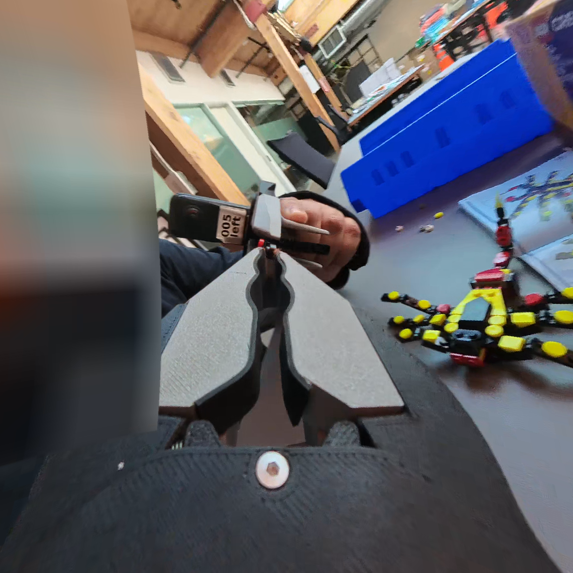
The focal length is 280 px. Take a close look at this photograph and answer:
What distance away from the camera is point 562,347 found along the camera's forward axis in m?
0.149

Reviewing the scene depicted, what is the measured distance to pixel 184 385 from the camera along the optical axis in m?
0.068

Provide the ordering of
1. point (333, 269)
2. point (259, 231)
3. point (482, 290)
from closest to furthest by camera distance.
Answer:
point (259, 231), point (482, 290), point (333, 269)

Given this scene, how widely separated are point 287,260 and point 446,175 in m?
0.392

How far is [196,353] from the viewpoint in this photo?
0.077 metres

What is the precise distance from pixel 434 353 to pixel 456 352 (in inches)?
1.21

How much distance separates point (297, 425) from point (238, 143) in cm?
536.9

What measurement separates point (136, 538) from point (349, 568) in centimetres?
3.2

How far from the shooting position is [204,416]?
0.209ft

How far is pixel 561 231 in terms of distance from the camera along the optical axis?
0.219 meters

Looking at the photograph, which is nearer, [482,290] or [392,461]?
[392,461]

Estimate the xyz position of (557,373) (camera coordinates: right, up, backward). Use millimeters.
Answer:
(144, -46, -159)

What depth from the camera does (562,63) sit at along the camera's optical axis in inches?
8.90

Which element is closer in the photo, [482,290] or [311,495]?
[311,495]

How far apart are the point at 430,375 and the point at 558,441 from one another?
0.119 meters

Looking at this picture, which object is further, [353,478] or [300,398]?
[300,398]

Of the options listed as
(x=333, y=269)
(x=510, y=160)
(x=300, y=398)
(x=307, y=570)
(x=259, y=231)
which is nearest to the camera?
(x=307, y=570)

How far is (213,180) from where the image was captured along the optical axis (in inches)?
44.17

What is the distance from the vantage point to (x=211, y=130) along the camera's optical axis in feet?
14.407

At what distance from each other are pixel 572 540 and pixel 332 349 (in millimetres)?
129

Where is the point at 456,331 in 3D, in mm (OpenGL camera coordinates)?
(109, -29, -187)

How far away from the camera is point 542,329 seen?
169 mm

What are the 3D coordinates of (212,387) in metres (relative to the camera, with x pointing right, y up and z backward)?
(-0.018, -0.025, -0.068)
